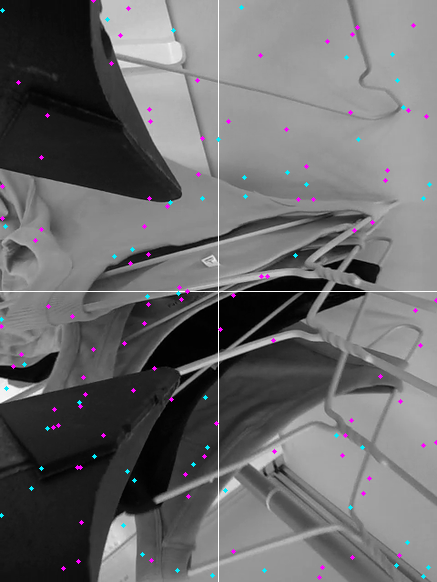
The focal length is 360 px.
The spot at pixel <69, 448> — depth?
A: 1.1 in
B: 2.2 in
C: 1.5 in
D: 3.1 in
D
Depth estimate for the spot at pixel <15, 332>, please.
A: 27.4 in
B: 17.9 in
B
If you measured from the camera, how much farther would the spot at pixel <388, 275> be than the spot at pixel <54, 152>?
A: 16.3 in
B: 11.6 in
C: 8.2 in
B
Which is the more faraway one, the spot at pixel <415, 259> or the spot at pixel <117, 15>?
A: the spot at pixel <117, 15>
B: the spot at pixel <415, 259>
A
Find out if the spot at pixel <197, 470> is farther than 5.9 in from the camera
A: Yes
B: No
A
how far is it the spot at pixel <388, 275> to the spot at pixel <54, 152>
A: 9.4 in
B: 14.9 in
B
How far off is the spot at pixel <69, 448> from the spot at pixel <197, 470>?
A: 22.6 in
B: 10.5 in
B
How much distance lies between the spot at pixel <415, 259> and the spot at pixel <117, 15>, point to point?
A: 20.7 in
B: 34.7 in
A
